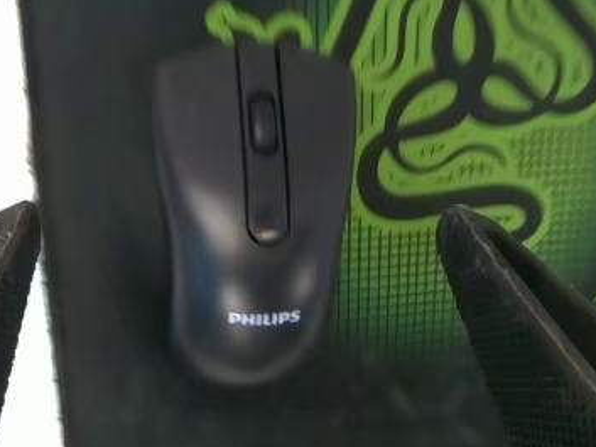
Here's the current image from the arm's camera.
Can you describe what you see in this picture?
A black Philips computer mouse lies on a black and green patterned surface, with dark gripper fingers at the left and right edges.

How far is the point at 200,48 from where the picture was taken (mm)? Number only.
166

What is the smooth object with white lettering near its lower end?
A black computer mouse

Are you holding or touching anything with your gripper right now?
No, the gripper's fingers are apart and nothing is held between them.

